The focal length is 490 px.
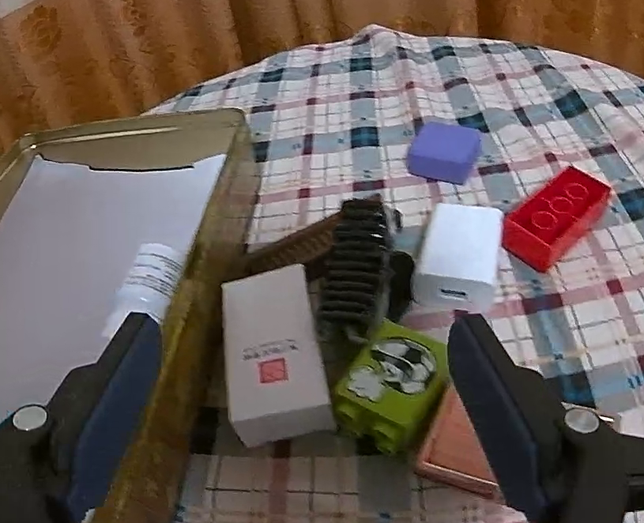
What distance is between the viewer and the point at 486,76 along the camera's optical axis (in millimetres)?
362

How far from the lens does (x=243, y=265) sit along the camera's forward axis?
0.851ft

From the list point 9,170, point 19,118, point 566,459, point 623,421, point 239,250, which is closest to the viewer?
point 566,459

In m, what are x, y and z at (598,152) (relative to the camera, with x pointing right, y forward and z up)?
(0.185, 0.280, 0.067)

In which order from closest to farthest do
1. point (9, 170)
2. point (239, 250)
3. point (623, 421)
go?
point (623, 421), point (239, 250), point (9, 170)

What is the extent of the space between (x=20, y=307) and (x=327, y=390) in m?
0.20

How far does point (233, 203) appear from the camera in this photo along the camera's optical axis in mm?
262

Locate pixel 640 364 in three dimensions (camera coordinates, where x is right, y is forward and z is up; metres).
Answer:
(0.143, 0.182, -0.051)

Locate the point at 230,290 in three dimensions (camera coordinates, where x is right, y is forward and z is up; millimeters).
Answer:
(-43, 228, -14)

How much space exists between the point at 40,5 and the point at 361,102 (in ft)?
1.84

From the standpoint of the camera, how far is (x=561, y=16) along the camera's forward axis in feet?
1.98

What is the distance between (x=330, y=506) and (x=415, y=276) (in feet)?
0.36

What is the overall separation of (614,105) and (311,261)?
25.5 cm

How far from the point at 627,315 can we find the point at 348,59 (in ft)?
1.08

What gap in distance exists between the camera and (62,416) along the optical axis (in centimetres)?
7.5

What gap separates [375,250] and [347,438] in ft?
0.27

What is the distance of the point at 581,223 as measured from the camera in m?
0.22

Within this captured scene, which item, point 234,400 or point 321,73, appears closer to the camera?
point 234,400

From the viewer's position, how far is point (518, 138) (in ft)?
1.01

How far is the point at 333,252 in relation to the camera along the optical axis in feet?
0.71

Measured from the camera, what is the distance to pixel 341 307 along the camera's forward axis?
0.20 meters

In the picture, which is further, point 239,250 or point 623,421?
point 239,250

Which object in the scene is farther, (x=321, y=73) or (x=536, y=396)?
(x=321, y=73)
